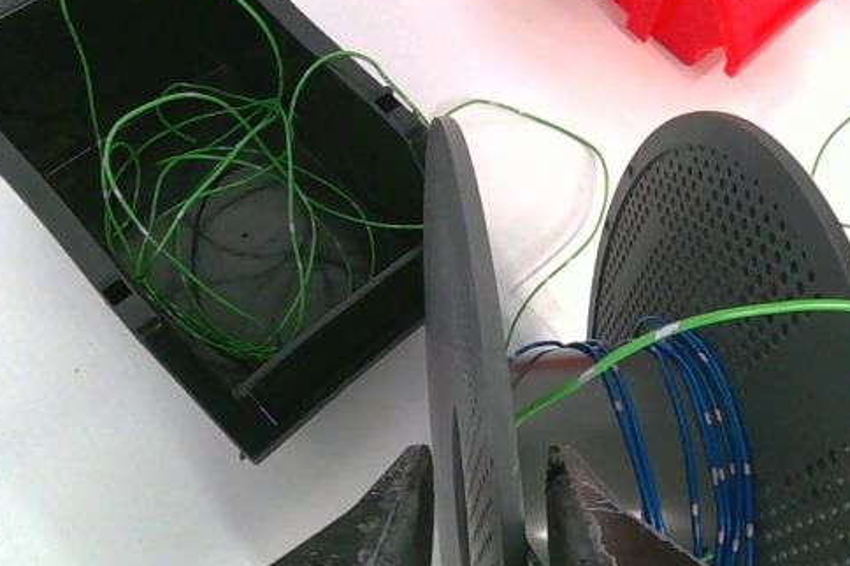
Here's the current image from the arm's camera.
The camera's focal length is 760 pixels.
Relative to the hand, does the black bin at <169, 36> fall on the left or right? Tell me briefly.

Should be left.

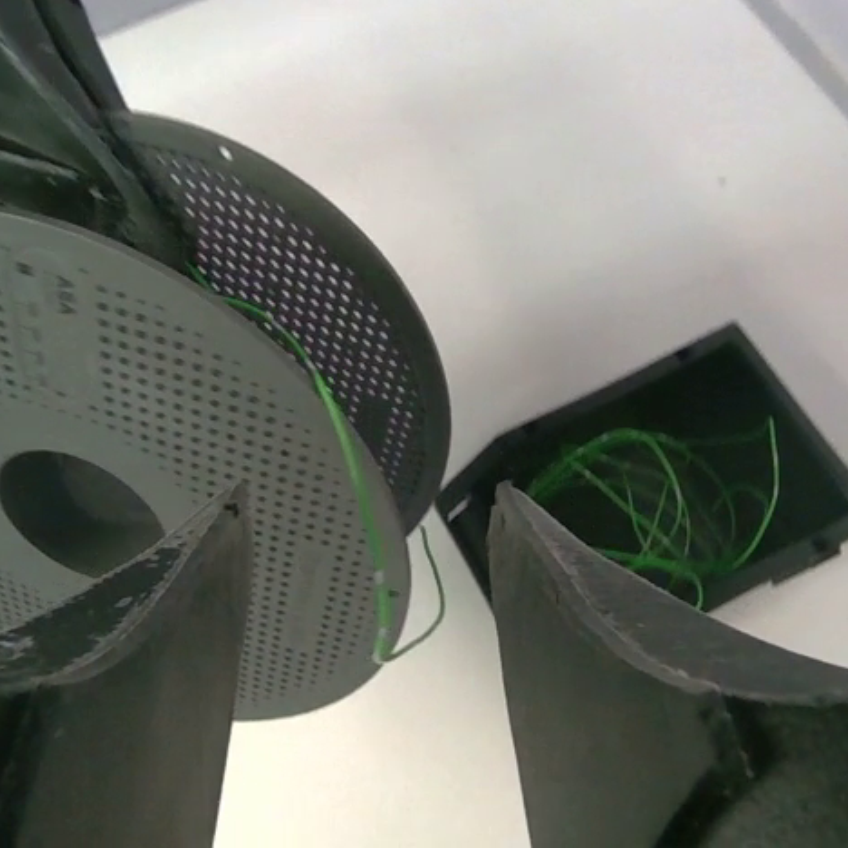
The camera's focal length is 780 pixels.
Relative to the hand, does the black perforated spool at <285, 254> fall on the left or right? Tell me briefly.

Should be left.

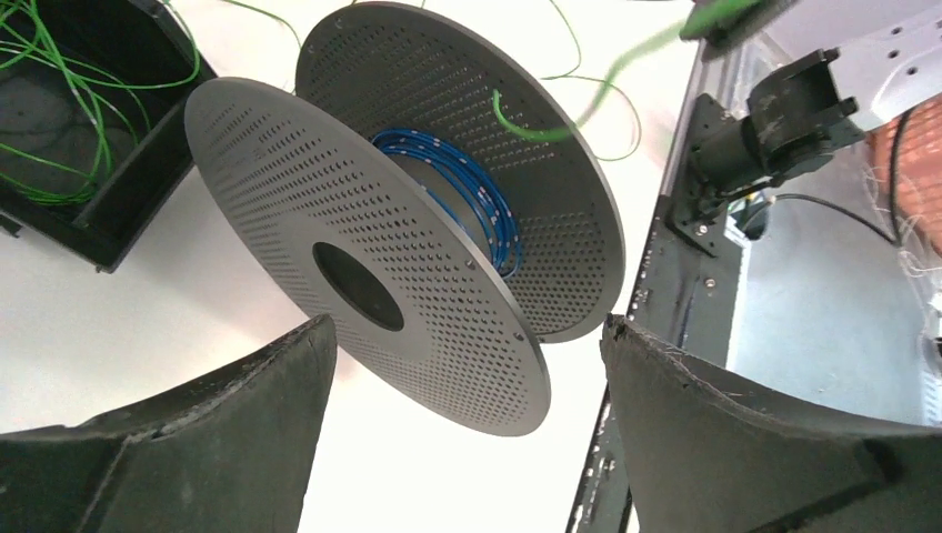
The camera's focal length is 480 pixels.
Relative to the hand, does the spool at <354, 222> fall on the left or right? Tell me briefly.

Should be left.

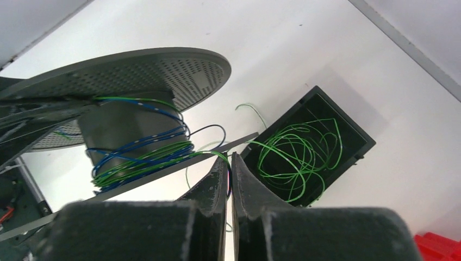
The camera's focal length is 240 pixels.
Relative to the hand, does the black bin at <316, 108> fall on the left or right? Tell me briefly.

Should be right.

